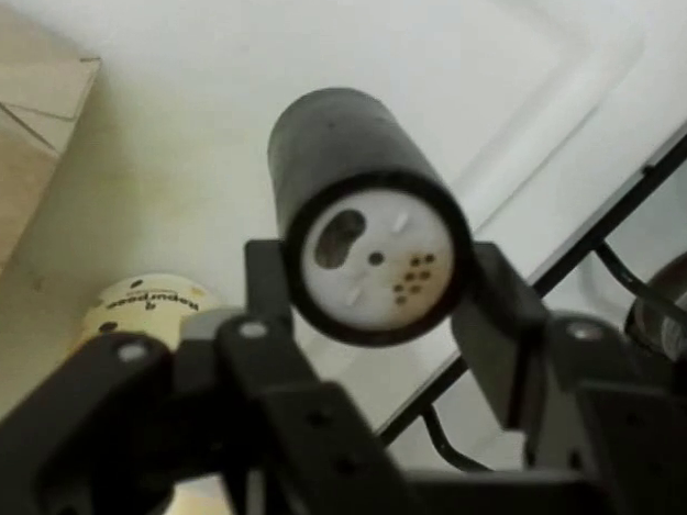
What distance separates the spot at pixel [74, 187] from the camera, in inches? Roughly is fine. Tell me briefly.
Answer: Seen from the camera, the spot at pixel [74, 187] lies at a depth of 11 in.
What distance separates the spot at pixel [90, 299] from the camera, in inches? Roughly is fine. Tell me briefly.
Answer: Seen from the camera, the spot at pixel [90, 299] lies at a depth of 12 in.
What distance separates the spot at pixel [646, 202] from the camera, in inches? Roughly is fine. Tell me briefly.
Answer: Seen from the camera, the spot at pixel [646, 202] lies at a depth of 15 in.
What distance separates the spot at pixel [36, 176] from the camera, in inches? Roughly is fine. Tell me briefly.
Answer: Seen from the camera, the spot at pixel [36, 176] lies at a depth of 8 in.
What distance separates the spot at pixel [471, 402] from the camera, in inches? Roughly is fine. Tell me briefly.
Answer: Seen from the camera, the spot at pixel [471, 402] lies at a depth of 16 in.
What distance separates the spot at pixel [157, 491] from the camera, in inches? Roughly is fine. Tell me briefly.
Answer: Seen from the camera, the spot at pixel [157, 491] lies at a depth of 5 in.
